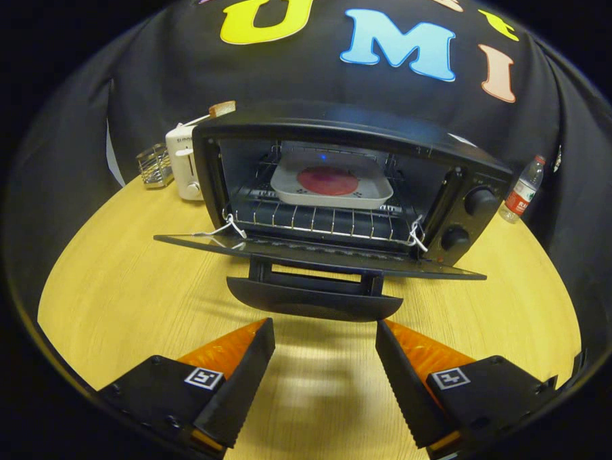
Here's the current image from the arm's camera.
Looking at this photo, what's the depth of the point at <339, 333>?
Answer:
Around 19.2 cm
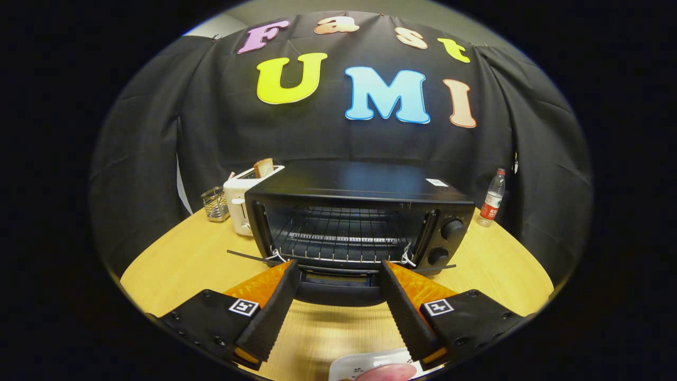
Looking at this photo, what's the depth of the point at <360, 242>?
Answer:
Around 33.9 cm
